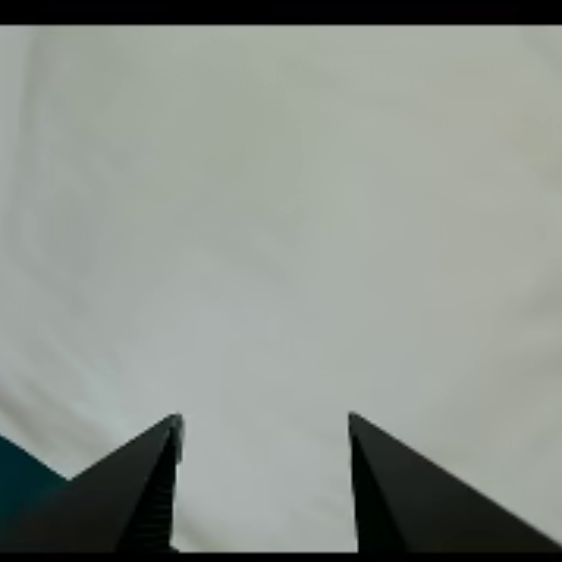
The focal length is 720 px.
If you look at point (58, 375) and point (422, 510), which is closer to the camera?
point (422, 510)

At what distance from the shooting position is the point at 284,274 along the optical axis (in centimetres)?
34.7

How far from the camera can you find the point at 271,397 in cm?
36.5

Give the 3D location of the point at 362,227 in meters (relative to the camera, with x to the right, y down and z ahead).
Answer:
(0.036, -0.024, 0.328)

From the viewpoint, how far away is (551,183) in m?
0.30

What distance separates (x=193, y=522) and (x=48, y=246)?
0.18 metres

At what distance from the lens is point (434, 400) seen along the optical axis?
0.34m

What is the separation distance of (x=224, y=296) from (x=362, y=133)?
10.4cm

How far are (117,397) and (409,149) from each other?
0.21m

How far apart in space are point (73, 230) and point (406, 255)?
178 mm

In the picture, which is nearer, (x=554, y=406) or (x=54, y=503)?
(x=54, y=503)

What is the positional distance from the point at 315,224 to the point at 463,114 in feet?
0.26

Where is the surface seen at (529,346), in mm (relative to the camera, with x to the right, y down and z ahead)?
(105, 28, 314)

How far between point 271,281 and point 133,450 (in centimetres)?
21.5

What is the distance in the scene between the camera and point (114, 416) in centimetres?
40.4

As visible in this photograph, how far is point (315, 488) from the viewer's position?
368 mm

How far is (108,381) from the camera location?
39.9cm

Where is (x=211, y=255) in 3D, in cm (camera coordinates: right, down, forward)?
(-3.4, -1.3, 35.8)

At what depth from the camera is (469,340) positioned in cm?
32.3

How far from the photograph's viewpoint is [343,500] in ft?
1.19
